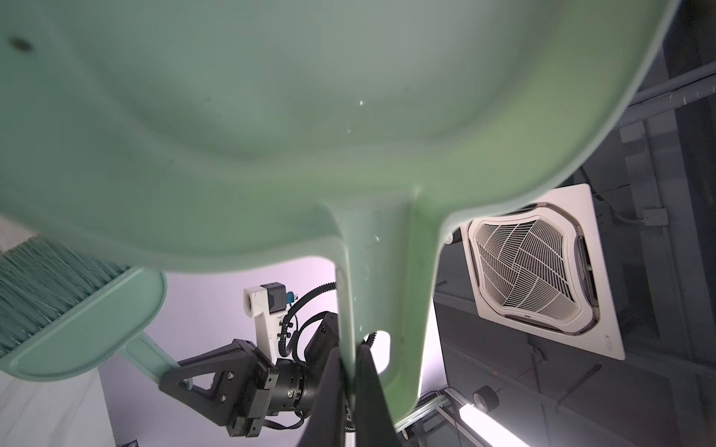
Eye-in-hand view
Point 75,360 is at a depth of 221 millimetres.
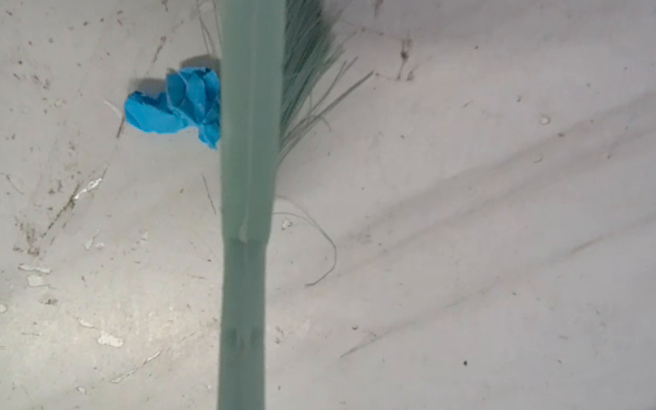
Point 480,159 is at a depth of 214 millimetres.
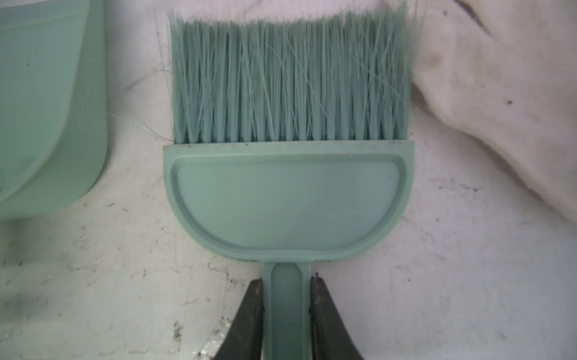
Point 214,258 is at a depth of 102 millimetres.
